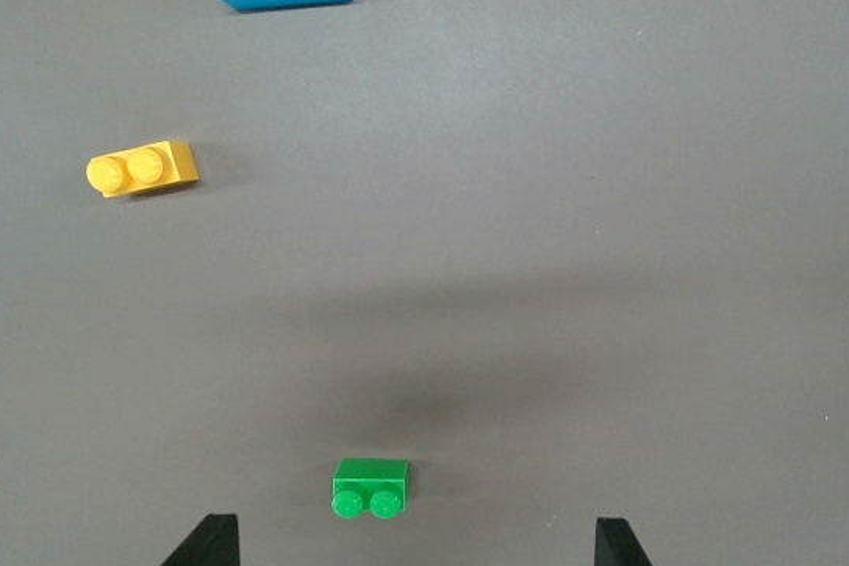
The yellow block located at x=144, y=168 is the target; the vertical direction the green brick located at x=371, y=488 needs to travel in the image is up.
The horizontal direction the green brick located at x=371, y=488 must move in the image to reach the yellow block located at x=144, y=168 is left.
